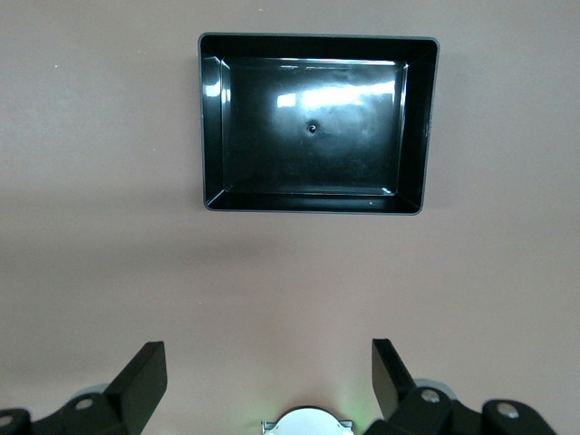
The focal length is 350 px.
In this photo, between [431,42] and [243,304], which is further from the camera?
[243,304]

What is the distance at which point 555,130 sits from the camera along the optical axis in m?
0.57

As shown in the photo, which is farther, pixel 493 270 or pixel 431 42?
pixel 493 270

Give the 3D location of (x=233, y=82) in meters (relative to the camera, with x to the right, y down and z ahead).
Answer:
(-0.095, -0.220, 0.567)

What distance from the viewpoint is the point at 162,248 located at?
2.086 feet

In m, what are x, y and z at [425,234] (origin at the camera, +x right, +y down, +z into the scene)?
(0.237, 0.027, 0.622)

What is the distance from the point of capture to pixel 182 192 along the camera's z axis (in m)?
0.61

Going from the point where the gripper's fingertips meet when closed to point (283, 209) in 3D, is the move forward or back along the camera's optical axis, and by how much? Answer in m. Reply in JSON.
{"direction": "forward", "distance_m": 0.373}

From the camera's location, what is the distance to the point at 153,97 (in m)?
0.57

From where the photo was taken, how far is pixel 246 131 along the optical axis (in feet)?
1.92

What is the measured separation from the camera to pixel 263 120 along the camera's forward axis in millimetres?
580

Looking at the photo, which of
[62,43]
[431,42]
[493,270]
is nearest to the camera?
[431,42]

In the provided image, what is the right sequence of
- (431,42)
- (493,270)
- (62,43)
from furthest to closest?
(493,270)
(62,43)
(431,42)

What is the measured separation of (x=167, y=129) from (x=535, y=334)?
30.56 inches

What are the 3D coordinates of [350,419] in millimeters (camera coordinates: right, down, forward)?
(120, 416, 722)

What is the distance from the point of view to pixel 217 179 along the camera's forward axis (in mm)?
568

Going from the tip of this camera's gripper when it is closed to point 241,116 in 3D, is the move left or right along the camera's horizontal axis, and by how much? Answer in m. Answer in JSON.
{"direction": "left", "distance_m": 0.073}

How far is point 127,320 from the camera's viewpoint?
672 millimetres

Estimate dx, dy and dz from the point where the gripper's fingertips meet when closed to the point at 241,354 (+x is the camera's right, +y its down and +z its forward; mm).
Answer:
(-89, 207, 523)

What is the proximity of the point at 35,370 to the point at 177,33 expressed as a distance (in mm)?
705

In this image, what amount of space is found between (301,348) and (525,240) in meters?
0.46

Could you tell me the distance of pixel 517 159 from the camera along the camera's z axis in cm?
58.7

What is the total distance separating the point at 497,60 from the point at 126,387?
2.145 ft

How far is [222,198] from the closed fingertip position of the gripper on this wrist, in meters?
0.43

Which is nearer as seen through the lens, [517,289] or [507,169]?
[507,169]

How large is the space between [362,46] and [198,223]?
38.8 cm

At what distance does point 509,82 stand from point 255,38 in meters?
0.41
